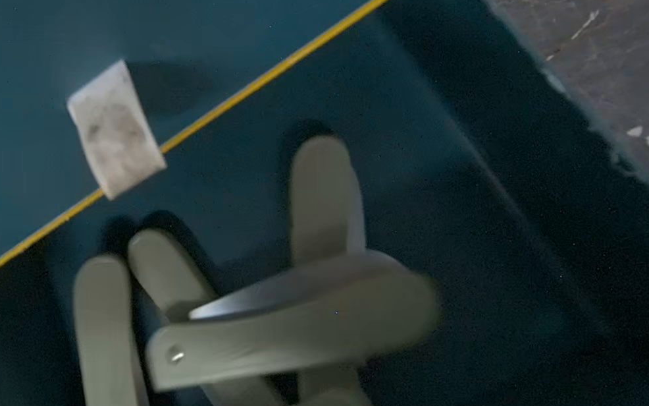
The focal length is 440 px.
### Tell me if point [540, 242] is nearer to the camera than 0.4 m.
Yes.

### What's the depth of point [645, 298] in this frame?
0.149 m.

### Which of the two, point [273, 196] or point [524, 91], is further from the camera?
Point [273, 196].

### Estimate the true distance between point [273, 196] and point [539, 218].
0.089 m.

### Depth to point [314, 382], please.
0.157 m.

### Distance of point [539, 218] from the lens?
0.173 m.

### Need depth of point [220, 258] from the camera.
0.180 m.

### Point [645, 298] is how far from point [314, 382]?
0.092 m.

